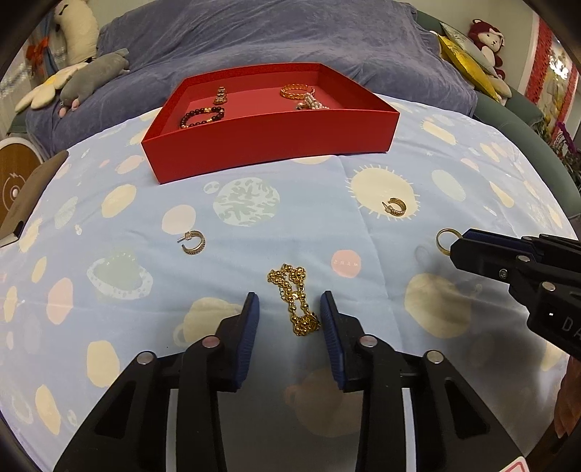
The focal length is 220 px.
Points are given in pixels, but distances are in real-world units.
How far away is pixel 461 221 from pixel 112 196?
0.35 m

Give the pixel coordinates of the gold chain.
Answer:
(294,298)

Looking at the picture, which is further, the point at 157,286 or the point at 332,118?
the point at 332,118

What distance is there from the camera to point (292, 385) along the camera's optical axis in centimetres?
9.9

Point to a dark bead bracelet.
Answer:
(202, 117)

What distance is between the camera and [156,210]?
0.537 ft

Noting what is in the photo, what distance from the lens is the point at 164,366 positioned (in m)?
0.07

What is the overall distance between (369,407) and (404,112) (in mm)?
409

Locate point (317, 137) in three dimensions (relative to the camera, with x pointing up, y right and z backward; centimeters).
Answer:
(9.6, 2.3, -18.6)

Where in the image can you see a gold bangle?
[297,90]

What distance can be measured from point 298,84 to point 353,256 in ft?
1.14

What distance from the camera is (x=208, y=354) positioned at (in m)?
0.07

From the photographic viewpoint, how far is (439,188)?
19.1 cm

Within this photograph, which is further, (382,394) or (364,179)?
(364,179)

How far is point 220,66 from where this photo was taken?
562 mm

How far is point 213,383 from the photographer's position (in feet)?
0.20

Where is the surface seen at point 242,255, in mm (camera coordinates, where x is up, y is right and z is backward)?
(-7, -32, -143)

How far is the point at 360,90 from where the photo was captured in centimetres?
22.4

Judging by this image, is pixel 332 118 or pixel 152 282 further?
pixel 332 118

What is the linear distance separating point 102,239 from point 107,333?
0.289 ft
